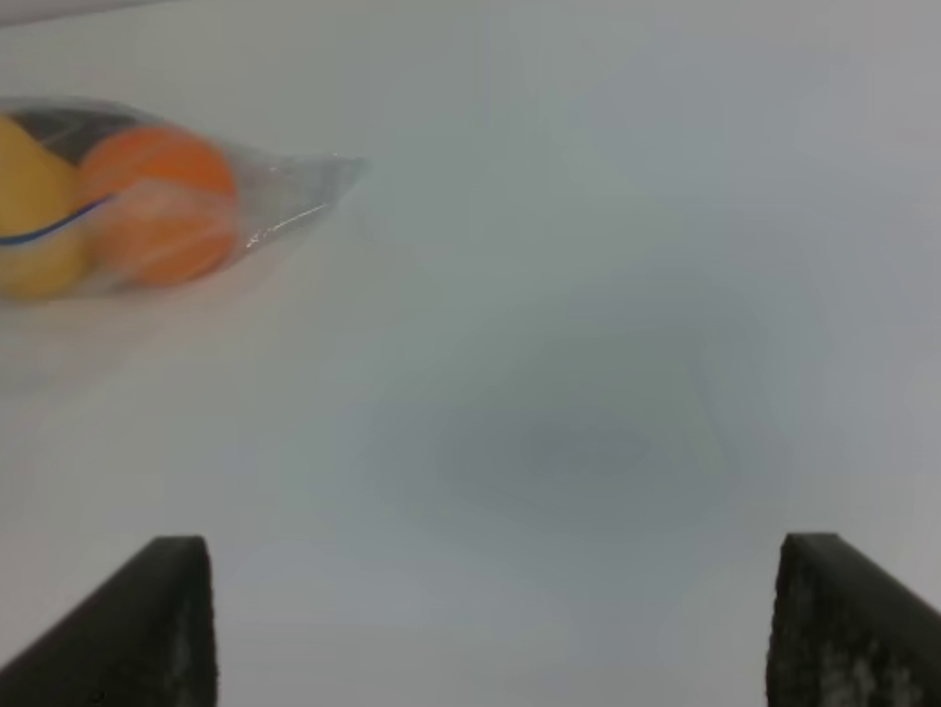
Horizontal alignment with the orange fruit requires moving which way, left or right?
The answer is left.
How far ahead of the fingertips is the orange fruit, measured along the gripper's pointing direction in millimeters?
Estimated 394 mm.
